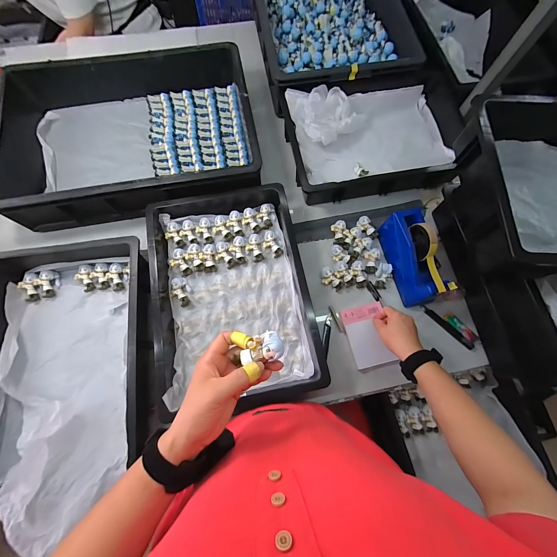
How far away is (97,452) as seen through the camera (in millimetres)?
439

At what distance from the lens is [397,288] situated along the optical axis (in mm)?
612

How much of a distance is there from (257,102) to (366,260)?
0.656m

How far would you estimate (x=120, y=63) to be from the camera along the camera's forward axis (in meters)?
0.652

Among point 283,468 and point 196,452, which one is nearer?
point 283,468

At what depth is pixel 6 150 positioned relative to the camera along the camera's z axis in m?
0.587

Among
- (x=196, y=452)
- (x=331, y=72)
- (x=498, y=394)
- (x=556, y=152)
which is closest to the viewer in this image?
(x=196, y=452)

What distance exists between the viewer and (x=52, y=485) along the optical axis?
16.51 inches

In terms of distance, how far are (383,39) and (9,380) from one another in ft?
4.101

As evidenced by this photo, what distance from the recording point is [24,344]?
0.567 meters

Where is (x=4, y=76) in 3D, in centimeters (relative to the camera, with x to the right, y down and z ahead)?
(-65.0, -47.9, 61.3)

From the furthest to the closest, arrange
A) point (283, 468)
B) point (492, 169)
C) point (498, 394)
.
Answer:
point (498, 394), point (492, 169), point (283, 468)

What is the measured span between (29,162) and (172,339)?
595 millimetres

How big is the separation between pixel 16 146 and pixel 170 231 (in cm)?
43.5

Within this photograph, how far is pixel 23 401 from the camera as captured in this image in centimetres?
54.1

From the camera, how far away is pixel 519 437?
542 mm

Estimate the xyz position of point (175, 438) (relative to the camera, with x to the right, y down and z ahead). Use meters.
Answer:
(-0.102, 0.159, 0.256)

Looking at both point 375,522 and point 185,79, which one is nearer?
point 375,522

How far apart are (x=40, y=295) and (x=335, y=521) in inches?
28.70

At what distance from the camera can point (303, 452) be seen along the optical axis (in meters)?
0.264

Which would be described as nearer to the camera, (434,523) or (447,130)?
(434,523)

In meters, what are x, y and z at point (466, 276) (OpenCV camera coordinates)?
(0.424, -0.005, 0.584)

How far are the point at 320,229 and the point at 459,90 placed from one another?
1.649 feet
